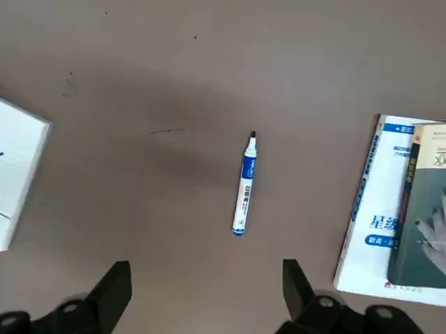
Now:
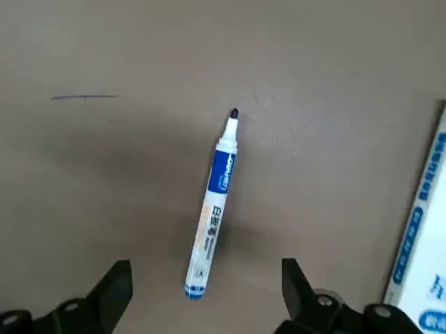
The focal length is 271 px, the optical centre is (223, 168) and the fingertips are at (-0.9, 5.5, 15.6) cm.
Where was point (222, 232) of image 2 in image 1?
[251, 198]
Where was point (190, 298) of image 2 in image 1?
[235, 235]
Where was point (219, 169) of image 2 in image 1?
[247, 166]
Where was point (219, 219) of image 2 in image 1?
[249, 193]
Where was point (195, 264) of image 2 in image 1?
[237, 217]
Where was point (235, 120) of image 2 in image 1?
[254, 138]
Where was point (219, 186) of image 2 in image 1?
[248, 175]
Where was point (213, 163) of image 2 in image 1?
[243, 163]
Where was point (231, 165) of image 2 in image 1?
[254, 163]
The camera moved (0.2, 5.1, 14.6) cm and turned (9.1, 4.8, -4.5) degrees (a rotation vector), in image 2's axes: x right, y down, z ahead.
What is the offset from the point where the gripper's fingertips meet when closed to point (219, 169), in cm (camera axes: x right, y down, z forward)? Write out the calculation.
In image 1: (247, 166)
Lens distortion: small
Corrected for the turn = (247, 166) rotated by (-9.1, -4.8, 4.5) degrees = (223, 210)
Shift in y = 210 - 169 = 41 px
Pixels from centre = 210 - 168 = 42 px
Depth = (focal length × move down - pixels from centre × move ahead) / shift = (271 × 5.1 - 42 × 14.6) / 41 = (1382.1 - 613.2) / 41 = 768.9 / 41 = 18.8 cm
Right of the camera = (x - centre x) × depth / focal length = (219 - 223) × 18.8 / 271 = -0.3 cm
Down from the camera = (y - centre y) × depth / focal length = (169 - 168) × 18.8 / 271 = 0.1 cm
From the fingertips = (right, down, depth) - fingertips = (-0.3, 0.1, 18.8) - (-0.9, 5.5, 15.6) = (0.6, -5.4, 3.2) cm
Would closing now pinch that exact spot? no
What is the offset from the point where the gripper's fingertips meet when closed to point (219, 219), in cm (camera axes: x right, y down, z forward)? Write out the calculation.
In image 1: (249, 193)
Lens distortion: small
Corrected for the turn = (249, 193) rotated by (-9.1, -4.8, 4.5) degrees = (223, 238)
Shift in y = 238 - 219 = 19 px
Pixels from centre = 238 - 168 = 70 px
Depth = (focal length × move down - pixels from centre × move ahead) / shift = (271 × 5.1 - 70 × 14.6) / 19 = (1382.1 - 1022) / 19 = 360.1 / 19 = 19.0 cm
Right of the camera = (x - centre x) × depth / focal length = (219 - 223) × 19.0 / 271 = -0.3 cm
Down from the camera = (y - centre y) × depth / focal length = (219 - 168) × 19.0 / 271 = 3.6 cm
From the fingertips = (right, down, depth) - fingertips = (-0.3, 3.6, 19.0) - (-0.9, 5.5, 15.6) = (0.6, -1.9, 3.4) cm
Would closing now pinch that exact spot? no
